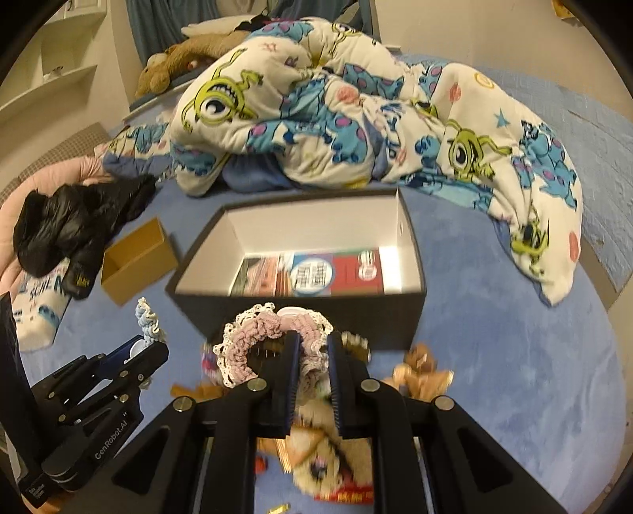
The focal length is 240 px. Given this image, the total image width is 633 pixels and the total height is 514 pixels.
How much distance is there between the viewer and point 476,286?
0.330 meters

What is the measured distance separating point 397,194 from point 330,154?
0.285m

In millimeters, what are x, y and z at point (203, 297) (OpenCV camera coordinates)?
(-124, 28, 258)

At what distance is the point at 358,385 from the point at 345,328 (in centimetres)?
18.4

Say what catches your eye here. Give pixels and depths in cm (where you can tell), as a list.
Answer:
- blue scrunchie (146, 320): 14.9 cm
- plush toy (186, 59)
- pink crocheted scrunchie (257, 336): 13.1 cm

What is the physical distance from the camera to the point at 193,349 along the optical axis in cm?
34.7

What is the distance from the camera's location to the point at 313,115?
56.0 cm

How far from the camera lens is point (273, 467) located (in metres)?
0.214

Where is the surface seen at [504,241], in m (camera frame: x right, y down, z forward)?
(0.378, -0.062, 0.363)

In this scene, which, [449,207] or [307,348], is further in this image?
[449,207]

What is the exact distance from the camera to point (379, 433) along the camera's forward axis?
0.171ft

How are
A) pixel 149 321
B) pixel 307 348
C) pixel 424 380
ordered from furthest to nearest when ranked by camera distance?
pixel 424 380
pixel 149 321
pixel 307 348

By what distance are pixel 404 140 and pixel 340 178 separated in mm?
205

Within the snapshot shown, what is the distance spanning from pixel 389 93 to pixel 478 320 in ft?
2.135

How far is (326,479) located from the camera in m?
0.184

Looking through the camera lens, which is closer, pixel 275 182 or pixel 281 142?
pixel 281 142

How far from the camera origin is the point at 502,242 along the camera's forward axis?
0.370 meters

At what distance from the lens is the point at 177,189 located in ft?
2.941
